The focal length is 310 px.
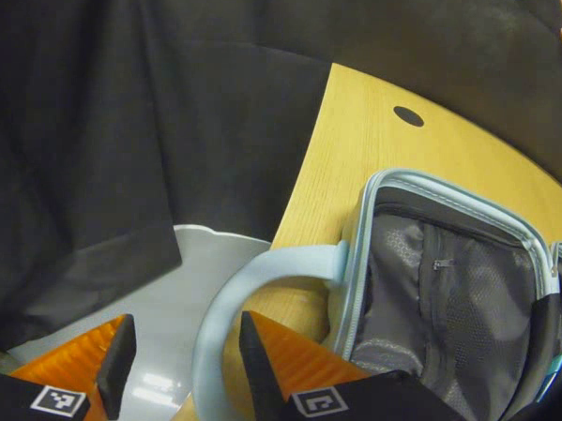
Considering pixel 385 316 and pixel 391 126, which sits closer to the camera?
pixel 385 316

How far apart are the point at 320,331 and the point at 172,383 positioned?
0.74 metres

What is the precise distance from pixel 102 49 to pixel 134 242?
588 millimetres

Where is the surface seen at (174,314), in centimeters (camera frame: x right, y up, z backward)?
(-30.7, -37.3, -83.8)

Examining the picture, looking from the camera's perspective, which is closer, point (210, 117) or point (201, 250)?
point (210, 117)

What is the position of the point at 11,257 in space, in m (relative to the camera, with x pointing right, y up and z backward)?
(-0.518, -0.120, -0.410)

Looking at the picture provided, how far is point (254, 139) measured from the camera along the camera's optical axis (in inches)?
27.71

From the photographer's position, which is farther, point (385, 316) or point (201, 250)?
point (201, 250)

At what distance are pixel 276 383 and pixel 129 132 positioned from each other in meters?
0.61

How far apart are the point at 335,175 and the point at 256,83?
38.0 cm

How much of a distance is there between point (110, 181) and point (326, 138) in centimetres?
48.2

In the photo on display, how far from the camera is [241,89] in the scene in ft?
1.95

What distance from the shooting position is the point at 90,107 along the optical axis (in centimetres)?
43.3

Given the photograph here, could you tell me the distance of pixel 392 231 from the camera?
0.23 metres

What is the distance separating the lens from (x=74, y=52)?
1.065 feet

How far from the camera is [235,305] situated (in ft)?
0.50

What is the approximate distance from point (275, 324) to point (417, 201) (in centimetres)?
16.6

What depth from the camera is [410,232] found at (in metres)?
0.23

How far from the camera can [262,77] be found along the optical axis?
22.36 inches

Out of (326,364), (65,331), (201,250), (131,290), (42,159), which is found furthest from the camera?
(201,250)

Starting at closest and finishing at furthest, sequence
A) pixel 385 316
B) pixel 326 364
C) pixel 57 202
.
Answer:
pixel 326 364, pixel 385 316, pixel 57 202

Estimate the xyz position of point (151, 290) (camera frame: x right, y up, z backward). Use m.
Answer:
(-0.395, -0.296, -0.859)

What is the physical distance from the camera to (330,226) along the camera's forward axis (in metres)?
0.27
